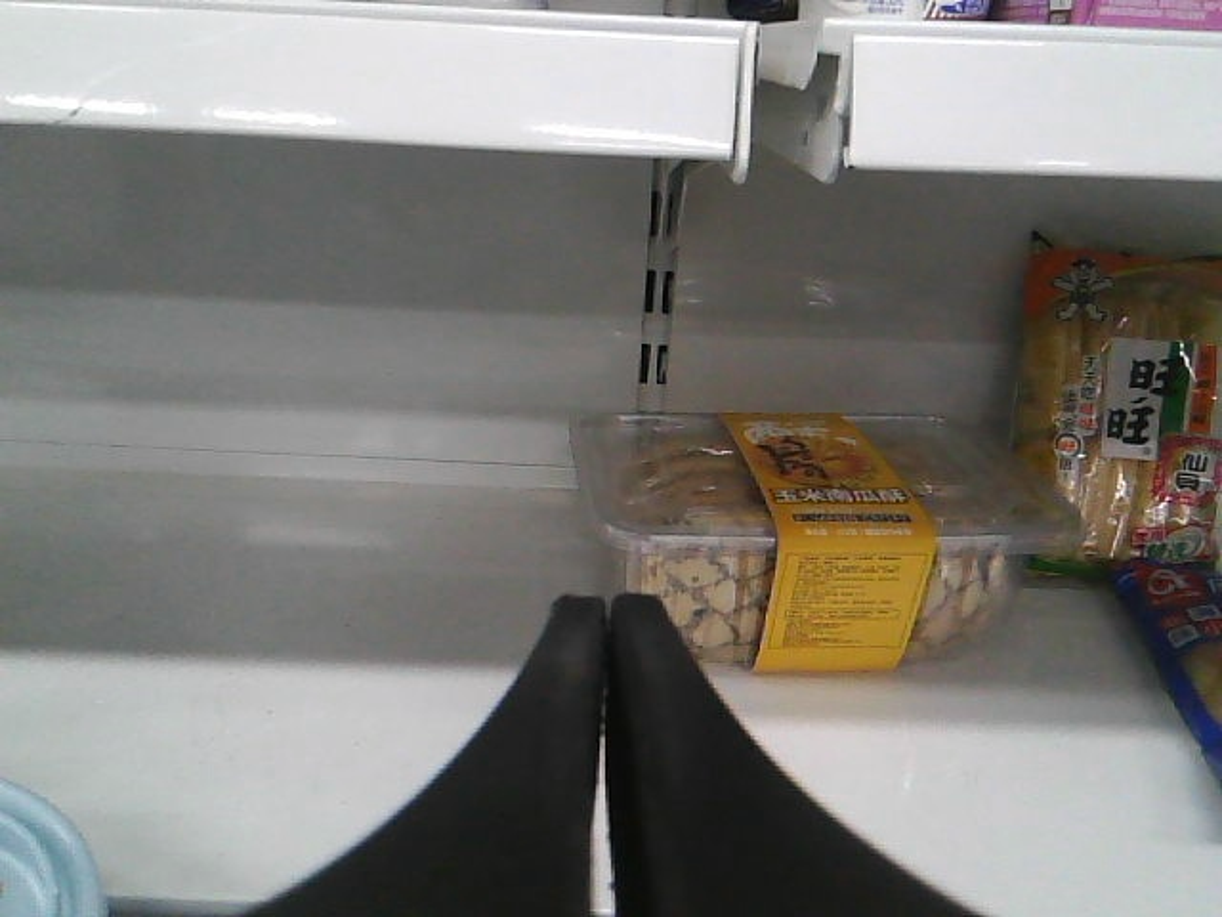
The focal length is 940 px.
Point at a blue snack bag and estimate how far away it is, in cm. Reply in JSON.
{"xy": [1173, 600], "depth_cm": 50.2}
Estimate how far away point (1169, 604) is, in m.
0.500
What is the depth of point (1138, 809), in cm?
39.9
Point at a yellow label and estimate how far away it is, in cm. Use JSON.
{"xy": [854, 533], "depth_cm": 42.3}
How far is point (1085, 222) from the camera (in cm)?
58.2
